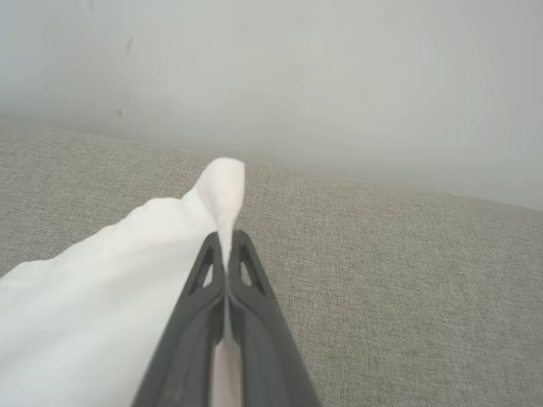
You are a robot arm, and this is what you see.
Range to pixel <60, 22>? Give it in inches. Tell me briefly. -> Somewhere near 13.6 inches.
Range to pixel <359, 100>? Give it in inches. Tell me briefly. -> Somewhere near 15.0 inches.
Range to pixel <492, 23>? Give it in inches. Tell me briefly. -> Somewhere near 12.6 inches.
Range to pixel <429, 34>? Give it in inches. Tell me briefly. -> Somewhere near 13.0 inches.
Range to pixel <16, 6>? Give it in inches. Tell me briefly. -> Somewhere near 13.2 inches.
